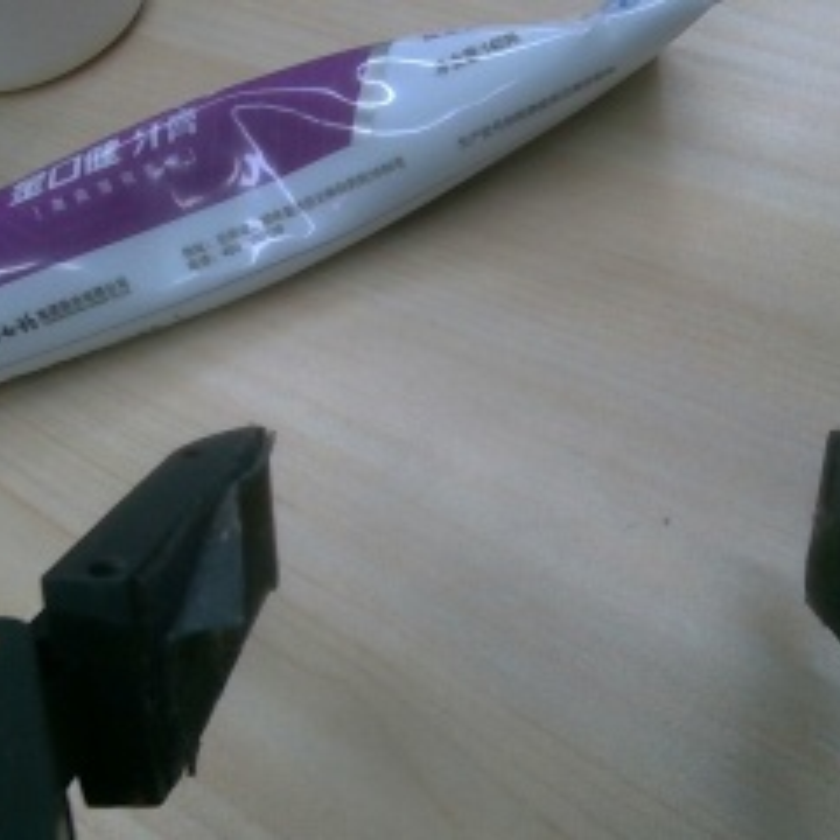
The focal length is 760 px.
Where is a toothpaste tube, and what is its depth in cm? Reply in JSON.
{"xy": [222, 194], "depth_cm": 14.4}
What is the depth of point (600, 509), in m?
0.128
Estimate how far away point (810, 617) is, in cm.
11.5
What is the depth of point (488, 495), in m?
0.131
